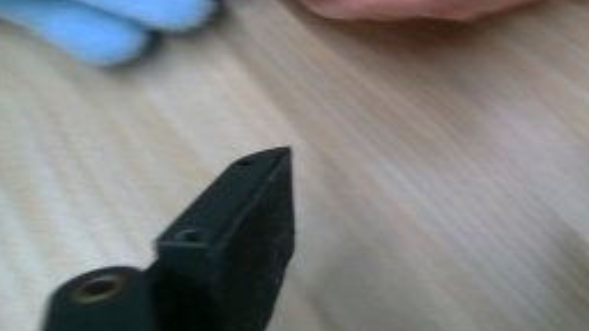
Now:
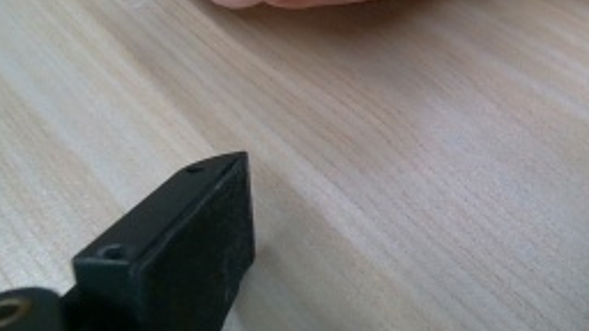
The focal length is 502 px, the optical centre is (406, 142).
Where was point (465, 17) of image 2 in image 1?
[534, 34]
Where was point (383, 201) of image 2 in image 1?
[456, 200]
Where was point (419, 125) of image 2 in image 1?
[490, 133]
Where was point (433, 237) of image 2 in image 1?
[500, 236]
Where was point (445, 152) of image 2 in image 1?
[512, 160]
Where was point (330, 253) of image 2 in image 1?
[409, 243]
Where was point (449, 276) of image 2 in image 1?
[514, 271]
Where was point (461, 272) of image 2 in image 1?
[524, 268]
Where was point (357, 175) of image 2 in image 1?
[434, 175]
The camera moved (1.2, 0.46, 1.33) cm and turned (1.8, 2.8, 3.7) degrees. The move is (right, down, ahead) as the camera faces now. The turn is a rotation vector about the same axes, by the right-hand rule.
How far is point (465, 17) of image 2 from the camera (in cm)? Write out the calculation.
Match in image 1: (534, 34)
Lens distortion: small
Corrected for the turn = (534, 34) rotated by (-1.8, -2.8, -3.7) degrees = (501, 44)
Shift in x = 501 − 465 = 36 px
Pixels from centre = 501 − 406 = 95 px
Depth = (focal length × move right − pixels from centre × move ahead) / shift = (502 × 1.2 − 95 × 1.33) / 36 = (602.4 − 126.35) / 36 = 476.05 / 36 = 13.2 cm
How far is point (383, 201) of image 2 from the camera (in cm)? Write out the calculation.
Match in image 1: (456, 200)
Lens distortion: small
Corrected for the turn = (456, 200) rotated by (-1.8, -2.8, -3.7) degrees = (436, 213)
Shift in x = 436 − 383 = 53 px
Pixels from centre = 436 − 406 = 30 px
Depth = (focal length × move right − pixels from centre × move ahead) / shift = (502 × 1.2 − 30 × 1.33) / 53 = (602.4 − 39.9) / 53 = 562.5 / 53 = 10.6 cm
